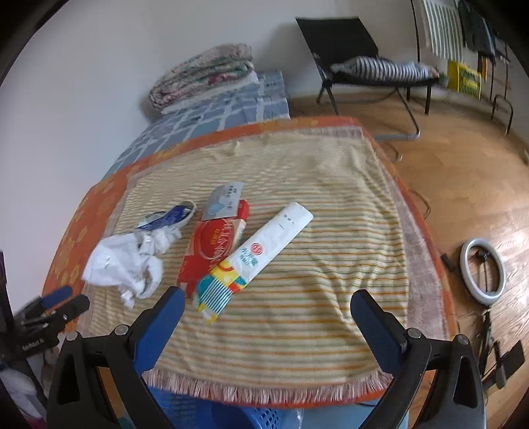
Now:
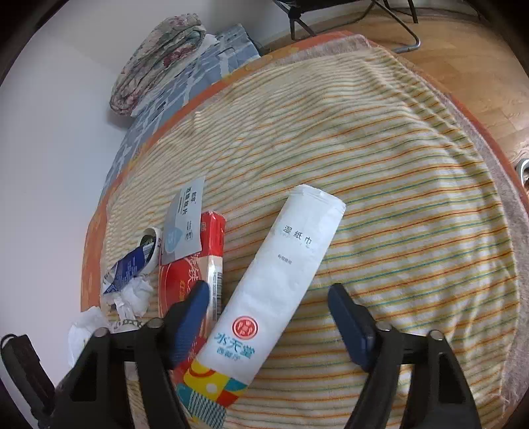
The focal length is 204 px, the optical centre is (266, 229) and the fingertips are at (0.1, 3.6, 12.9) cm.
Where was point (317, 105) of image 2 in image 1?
[315, 167]
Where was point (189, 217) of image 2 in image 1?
[231, 199]
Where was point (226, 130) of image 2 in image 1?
[257, 162]
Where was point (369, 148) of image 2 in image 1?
[332, 195]
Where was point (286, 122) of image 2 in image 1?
[295, 171]
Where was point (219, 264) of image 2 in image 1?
[244, 225]
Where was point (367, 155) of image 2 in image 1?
[330, 198]
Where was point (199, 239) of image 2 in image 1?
[236, 210]
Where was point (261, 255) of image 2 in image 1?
[271, 221]
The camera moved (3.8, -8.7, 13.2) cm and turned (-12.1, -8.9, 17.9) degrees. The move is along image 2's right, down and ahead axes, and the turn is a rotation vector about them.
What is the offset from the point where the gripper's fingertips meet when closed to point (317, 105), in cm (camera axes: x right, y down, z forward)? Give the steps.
In image 1: (315, 167)
Lens distortion: too large to triangulate
Depth ≈ 17.1 cm
Right of the camera ≈ 5.2 cm
Down from the camera ≈ -12.4 cm
Offset = (right, down, depth) - fingertips = (5.2, -12.4, 17.1) - (0.1, 3.6, 12.9) = (5.1, -16.0, 4.2) cm
Between the fingers? no
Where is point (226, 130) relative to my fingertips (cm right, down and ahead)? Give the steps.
In image 1: (257, 162)
Lens distortion: too large to triangulate
Depth ≈ 22.9 cm
Right of the camera ≈ -4.9 cm
Down from the camera ≈ -12.4 cm
Offset = (right, down, depth) - fingertips = (-4.9, -12.4, 22.9) - (0.1, 3.6, 12.9) = (-5.0, -16.0, 10.0) cm
Between the fingers? no
